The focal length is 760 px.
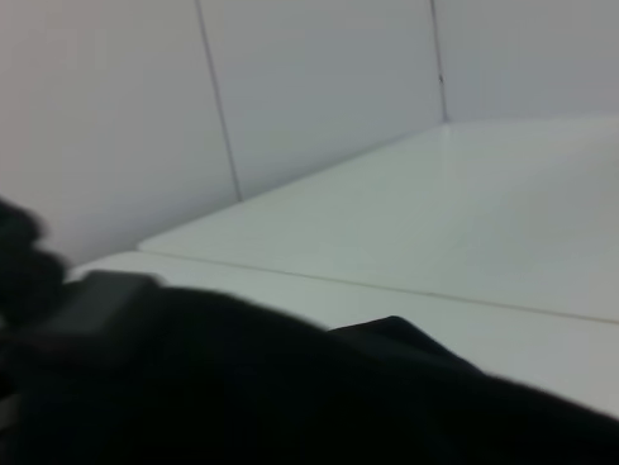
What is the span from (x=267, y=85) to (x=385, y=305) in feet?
1.814

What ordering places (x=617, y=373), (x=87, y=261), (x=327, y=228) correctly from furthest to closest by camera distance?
(x=87, y=261)
(x=327, y=228)
(x=617, y=373)

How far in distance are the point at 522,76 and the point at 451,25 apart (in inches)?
5.45

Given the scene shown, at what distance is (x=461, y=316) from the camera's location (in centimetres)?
49.6

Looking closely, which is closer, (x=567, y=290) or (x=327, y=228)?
(x=567, y=290)

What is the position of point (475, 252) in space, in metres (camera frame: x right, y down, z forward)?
(0.133, 0.016, 0.612)

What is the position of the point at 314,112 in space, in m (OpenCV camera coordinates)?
(0.007, -0.168, 1.074)

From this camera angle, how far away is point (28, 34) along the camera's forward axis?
0.821 metres

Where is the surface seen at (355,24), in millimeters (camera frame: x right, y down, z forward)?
(65, -294, 1098)

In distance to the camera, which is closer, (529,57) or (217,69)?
(217,69)

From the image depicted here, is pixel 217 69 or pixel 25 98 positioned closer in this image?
pixel 25 98

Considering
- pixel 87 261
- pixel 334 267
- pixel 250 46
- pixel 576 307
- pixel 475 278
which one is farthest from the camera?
pixel 250 46

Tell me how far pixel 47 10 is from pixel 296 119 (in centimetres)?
35.4

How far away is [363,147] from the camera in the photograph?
3.732ft

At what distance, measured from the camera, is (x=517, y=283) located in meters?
0.531

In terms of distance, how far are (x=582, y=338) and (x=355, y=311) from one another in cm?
16.3

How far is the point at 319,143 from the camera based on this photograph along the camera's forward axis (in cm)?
108.5

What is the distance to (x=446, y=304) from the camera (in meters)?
0.518

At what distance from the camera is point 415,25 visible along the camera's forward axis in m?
1.169

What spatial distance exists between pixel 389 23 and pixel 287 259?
0.563 metres

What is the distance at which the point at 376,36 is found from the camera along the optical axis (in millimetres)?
1125

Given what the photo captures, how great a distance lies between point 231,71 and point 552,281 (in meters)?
0.583

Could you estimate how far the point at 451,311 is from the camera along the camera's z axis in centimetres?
50.6
